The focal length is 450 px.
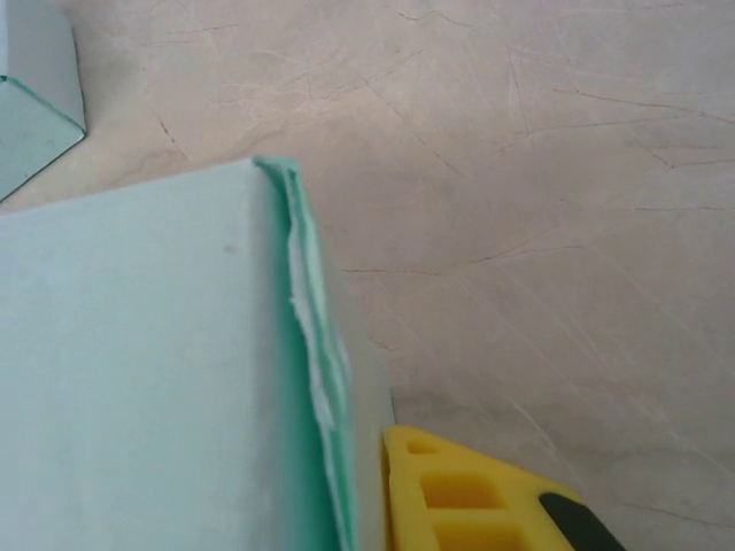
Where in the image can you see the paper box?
(149, 366)

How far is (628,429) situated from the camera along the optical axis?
0.108m

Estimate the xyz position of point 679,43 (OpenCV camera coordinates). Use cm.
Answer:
(9.5, -7.0, 13.4)

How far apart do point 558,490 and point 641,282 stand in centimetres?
7.6

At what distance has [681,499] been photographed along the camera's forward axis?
0.330 ft

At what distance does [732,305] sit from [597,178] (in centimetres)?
4.7

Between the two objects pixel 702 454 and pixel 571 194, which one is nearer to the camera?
pixel 702 454

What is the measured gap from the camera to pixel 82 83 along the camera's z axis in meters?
0.255

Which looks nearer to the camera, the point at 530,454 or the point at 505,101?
the point at 530,454

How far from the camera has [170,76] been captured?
225mm

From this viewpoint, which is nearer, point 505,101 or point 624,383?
point 624,383

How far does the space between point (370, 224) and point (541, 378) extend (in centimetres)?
7.2

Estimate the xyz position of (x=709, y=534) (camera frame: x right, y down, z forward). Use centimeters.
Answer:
(7.5, 5.6, 9.7)

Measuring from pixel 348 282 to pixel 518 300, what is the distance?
54mm

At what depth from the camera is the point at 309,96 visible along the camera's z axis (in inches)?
7.25

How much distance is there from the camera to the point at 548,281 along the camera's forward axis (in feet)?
0.414

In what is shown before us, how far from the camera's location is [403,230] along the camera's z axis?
149 millimetres

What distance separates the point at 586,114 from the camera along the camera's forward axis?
13.8 centimetres
